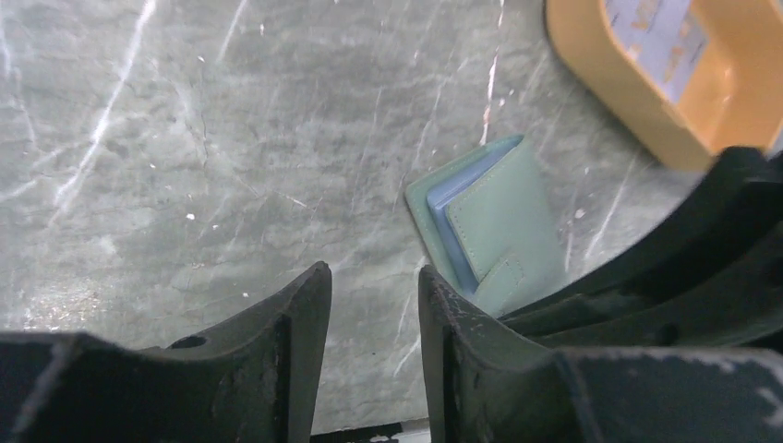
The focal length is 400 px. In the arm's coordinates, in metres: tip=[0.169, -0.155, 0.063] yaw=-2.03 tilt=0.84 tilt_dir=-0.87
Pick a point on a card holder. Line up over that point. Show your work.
Card holder: pixel (506, 226)
Where the gripper would land: (329, 242)
Offset right in the image ≈ 0.091 m
Offset up in the image ≈ 0.007 m
Image right, in the arm's axes = (cos(yaw), sin(yaw)) = (cos(-2.03), sin(-2.03)) = (-0.443, -0.896)
Image up, in the arm's axes = (-sin(yaw), cos(yaw)) = (0.896, -0.443)
Move = offset right × image right + offset up × image up = 0.091 × (-0.443, -0.896) + 0.007 × (0.896, -0.443) = (-0.034, -0.085) m
Target = tip + move = (0.169, -0.155) + (-0.034, -0.085) = (0.135, -0.240) m
Distance to move = √((-0.034)² + (-0.085)²) = 0.092 m
Lined up to begin with (within 0.02 m)? 0.092 ≥ 0.02, so no
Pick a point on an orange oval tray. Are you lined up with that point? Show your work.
Orange oval tray: pixel (601, 87)
Where the gripper would land: (329, 242)
Offset right in the image ≈ 0.157 m
Offset up in the image ≈ 0.087 m
Image right, in the arm's axes = (cos(yaw), sin(yaw)) = (cos(-2.03), sin(-2.03)) = (-0.443, -0.896)
Image up, in the arm's axes = (-sin(yaw), cos(yaw)) = (0.896, -0.443)
Move = offset right × image right + offset up × image up = 0.157 × (-0.443, -0.896) + 0.087 × (0.896, -0.443) = (0.008, -0.179) m
Target = tip + move = (0.169, -0.155) + (0.008, -0.179) = (0.177, -0.334) m
Distance to move = √(0.008² + (-0.179)²) = 0.179 m
Lined up (within 0.02 m)? 0.179 ≥ 0.02, so no
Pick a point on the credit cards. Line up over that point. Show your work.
Credit cards: pixel (659, 34)
Where the gripper would land: (329, 242)
Offset right in the image ≈ 0.187 m
Offset up in the image ≈ 0.117 m
Image right, in the arm's axes = (cos(yaw), sin(yaw)) = (cos(-2.03), sin(-2.03)) = (-0.443, -0.896)
Image up, in the arm's axes = (-sin(yaw), cos(yaw)) = (0.896, -0.443)
Move = offset right × image right + offset up × image up = 0.187 × (-0.443, -0.896) + 0.117 × (0.896, -0.443) = (0.022, -0.219) m
Target = tip + move = (0.169, -0.155) + (0.022, -0.219) = (0.191, -0.374) m
Distance to move = √(0.022² + (-0.219)²) = 0.220 m
Lined up to begin with (within 0.02 m)? 0.220 ≥ 0.02, so no
